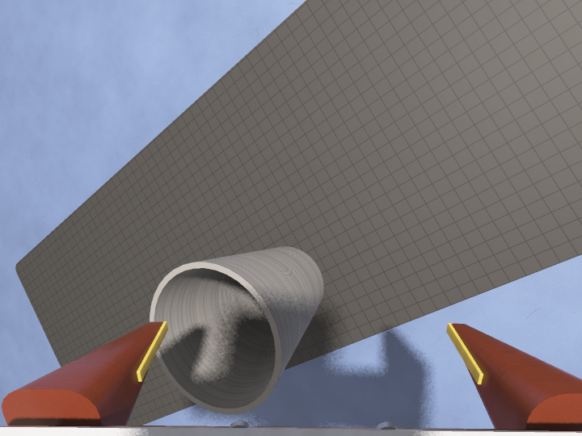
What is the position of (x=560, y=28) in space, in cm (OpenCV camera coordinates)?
(13.4, -9.4, 17.8)

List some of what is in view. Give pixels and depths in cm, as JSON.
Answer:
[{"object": "cup", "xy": [233, 325], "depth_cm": 23.3}]

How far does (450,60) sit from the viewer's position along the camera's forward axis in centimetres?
19.9

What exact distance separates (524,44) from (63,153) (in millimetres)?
370

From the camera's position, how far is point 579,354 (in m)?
0.195

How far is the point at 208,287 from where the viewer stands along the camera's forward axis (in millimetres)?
219

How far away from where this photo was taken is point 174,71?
277 millimetres

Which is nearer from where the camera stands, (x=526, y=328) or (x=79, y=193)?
(x=526, y=328)

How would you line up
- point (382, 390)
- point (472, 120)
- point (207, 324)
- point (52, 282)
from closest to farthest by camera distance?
1. point (472, 120)
2. point (207, 324)
3. point (382, 390)
4. point (52, 282)

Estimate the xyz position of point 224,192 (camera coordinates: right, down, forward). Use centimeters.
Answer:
(-5.0, -1.9, 27.1)

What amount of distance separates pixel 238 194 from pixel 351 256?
9.4cm

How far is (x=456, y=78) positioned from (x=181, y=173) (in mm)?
202

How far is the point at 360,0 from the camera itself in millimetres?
214

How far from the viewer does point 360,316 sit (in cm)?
24.0

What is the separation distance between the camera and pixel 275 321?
15.9 cm

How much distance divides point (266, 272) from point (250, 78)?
14.3 cm

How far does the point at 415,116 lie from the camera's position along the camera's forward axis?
0.690ft

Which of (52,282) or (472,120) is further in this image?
(52,282)
